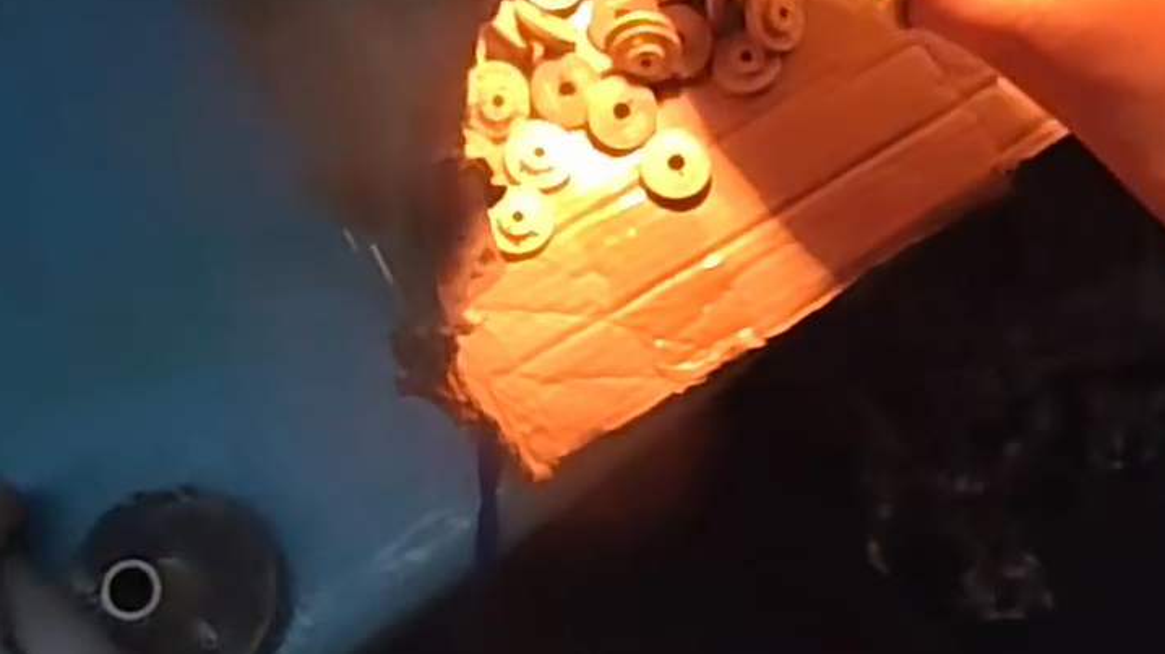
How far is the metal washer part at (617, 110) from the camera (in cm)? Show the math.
Endpoints: (618, 75), (618, 155)
Physical size ~ 3.2 cm
Size in pixels = 155 - 75 = 80 px
Focal length ~ 1210 px
Distance from the camera = focal length * physical size / size in pixels = 1210 * 3.2 / 80 = 48.4 cm
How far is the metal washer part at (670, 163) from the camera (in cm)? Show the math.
Endpoints: (674, 128), (674, 208)
Physical size ~ 3.2 cm
Size in pixels = 208 - 128 = 80 px
Distance from the camera = focal length * physical size / size in pixels = 1210 * 3.2 / 80 = 48.4 cm
